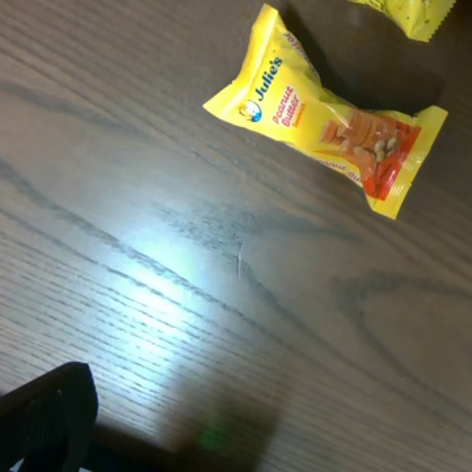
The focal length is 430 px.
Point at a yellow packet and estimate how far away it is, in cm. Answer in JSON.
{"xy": [373, 144], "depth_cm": 21.9}
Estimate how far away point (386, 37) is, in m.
0.24
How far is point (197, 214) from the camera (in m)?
0.26
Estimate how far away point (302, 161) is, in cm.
25.6
